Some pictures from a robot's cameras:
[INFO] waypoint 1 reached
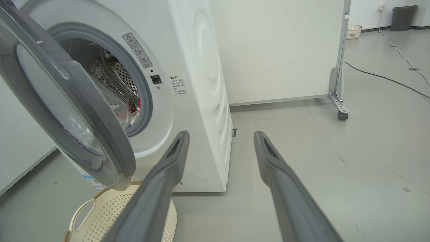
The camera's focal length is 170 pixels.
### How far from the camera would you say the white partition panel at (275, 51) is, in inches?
33.9 inches

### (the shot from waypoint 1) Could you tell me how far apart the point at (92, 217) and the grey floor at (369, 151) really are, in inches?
42.1 inches

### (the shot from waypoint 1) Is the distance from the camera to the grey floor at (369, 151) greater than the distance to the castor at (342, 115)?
no

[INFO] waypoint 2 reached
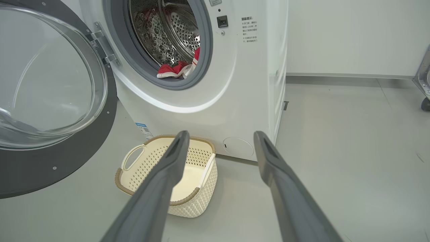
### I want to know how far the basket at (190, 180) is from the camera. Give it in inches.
24.8 inches

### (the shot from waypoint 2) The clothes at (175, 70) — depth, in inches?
22.5 inches

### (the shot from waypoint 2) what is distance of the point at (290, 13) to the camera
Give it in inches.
29.6 inches

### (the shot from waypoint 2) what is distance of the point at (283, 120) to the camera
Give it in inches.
31.3 inches

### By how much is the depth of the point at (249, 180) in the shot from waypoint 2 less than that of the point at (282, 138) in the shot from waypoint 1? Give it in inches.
10.8 inches

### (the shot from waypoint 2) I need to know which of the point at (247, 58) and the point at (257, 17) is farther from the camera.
the point at (247, 58)

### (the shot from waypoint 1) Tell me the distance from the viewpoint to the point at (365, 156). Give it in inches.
25.9 inches

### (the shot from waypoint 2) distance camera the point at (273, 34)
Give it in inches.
14.5 inches

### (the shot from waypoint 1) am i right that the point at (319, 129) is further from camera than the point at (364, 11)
no

